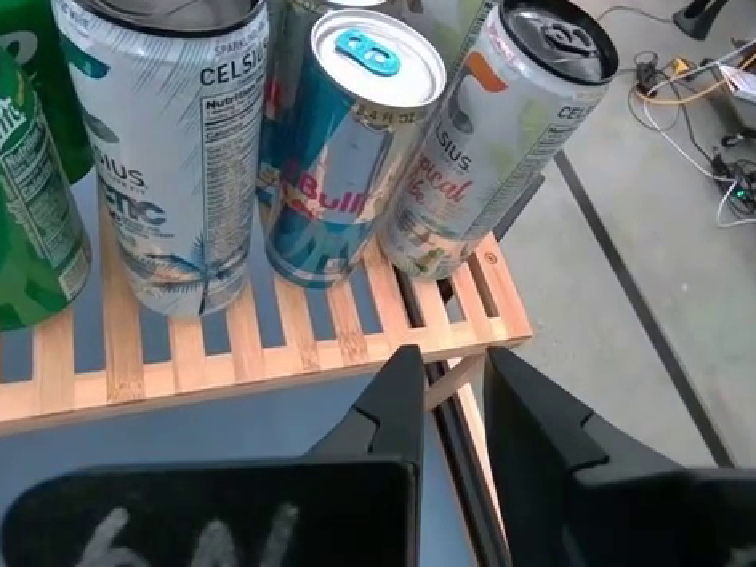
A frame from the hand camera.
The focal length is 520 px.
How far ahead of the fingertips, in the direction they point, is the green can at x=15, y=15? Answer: 10.6 centimetres from the fingertips.
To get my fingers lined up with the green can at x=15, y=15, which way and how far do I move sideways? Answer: Best guess: 15.3 centimetres left.
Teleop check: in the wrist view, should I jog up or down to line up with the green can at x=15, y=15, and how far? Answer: Moving 8.1 centimetres up aligns it.
